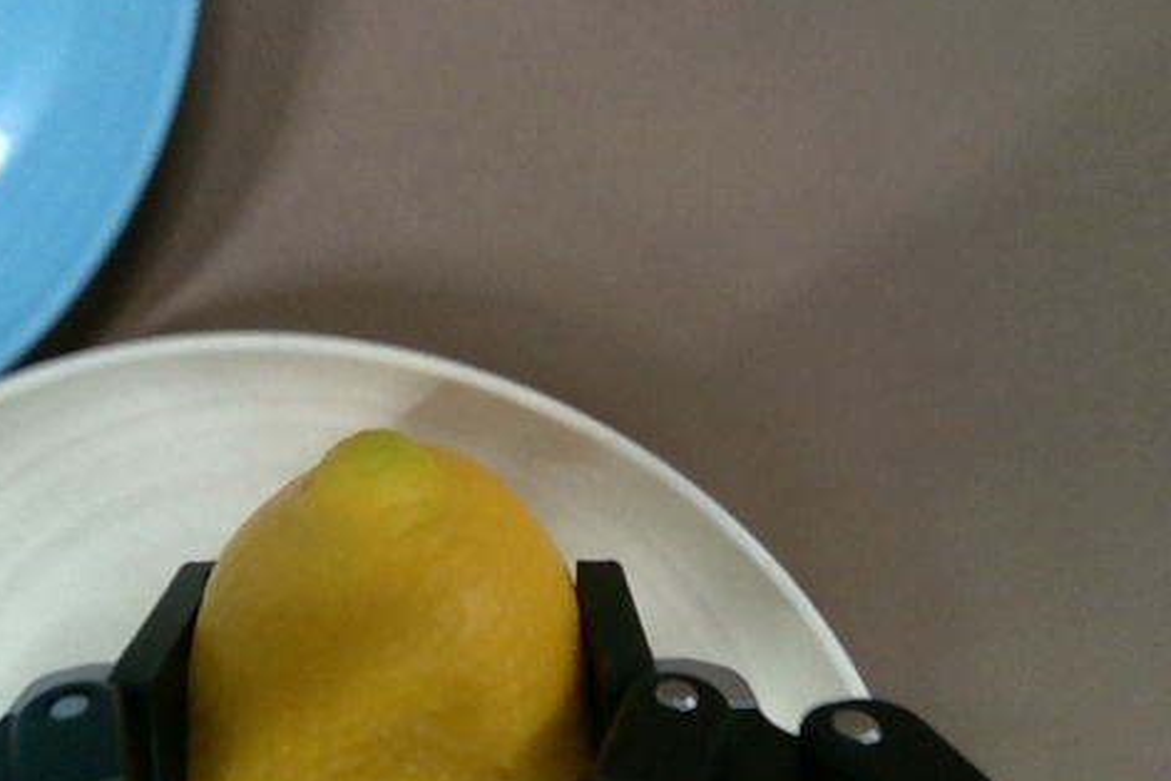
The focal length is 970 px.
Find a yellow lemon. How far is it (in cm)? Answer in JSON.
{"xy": [389, 670], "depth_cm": 11.8}
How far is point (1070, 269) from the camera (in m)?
0.175
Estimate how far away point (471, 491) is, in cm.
13.9
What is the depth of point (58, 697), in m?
0.113
